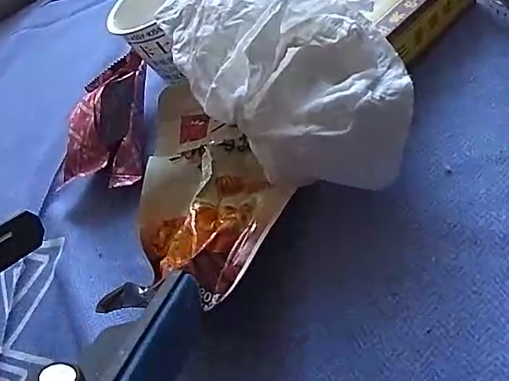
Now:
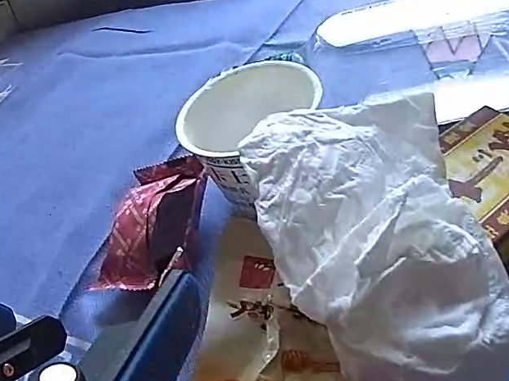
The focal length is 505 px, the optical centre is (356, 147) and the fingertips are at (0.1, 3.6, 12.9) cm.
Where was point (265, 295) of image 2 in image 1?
[201, 143]
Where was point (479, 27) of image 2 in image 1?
out of view
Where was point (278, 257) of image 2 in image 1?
[194, 86]
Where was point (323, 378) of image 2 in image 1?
[255, 194]
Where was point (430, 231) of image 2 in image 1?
[314, 24]
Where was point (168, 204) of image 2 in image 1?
[110, 90]
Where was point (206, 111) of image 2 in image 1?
[130, 6]
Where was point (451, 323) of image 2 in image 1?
[341, 89]
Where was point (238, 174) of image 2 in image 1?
[161, 43]
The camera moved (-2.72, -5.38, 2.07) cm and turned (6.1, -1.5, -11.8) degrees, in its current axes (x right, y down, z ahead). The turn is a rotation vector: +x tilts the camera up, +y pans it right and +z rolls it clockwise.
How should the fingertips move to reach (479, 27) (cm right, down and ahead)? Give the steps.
Same point in image 1: out of view, so can't triangulate
Depth by eye ≈ 23.0 cm
Right of the camera ≈ 5.8 cm
Down from the camera ≈ -5.7 cm
From the fingertips = (right, down, depth) - fingertips = (5.8, -5.7, 23.0) - (0.1, 3.6, 12.9) = (5.7, -9.3, 10.1) cm
If I closed now, would that point be between the fingertips? no
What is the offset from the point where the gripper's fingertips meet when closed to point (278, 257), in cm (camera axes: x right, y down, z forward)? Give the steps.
Same point in image 1: (194, 86)
Lens distortion: small
Without the rotation = (194, 86) rotated by (-6.1, 1.5, 11.8) degrees = (220, 110)
Shift in y = 110 - 257 = -147 px
Pixels from centre = 110 - 147 = -37 px
Depth = (focal length × move down - pixels from centre × move ahead) / shift = (505 × (-5.38) - (-37) × 2.07) / (-147) = (-2716.9 - (-76.59)) / (-147) = -2640.31 / (-147) = 18.0 cm
Right of the camera = (x - centre x) × depth / focal length = (278 - 356) × 18.0 / 505 = -2.8 cm
Down from the camera = (y - centre y) × depth / focal length = (257 - 147) × 18.0 / 505 = 3.9 cm
From the fingertips = (right, down, depth) - fingertips = (-2.8, 3.9, 18.0) - (0.1, 3.6, 12.9) = (-2.9, 0.3, 5.1) cm
If I closed now, would that point be between the fingertips? no
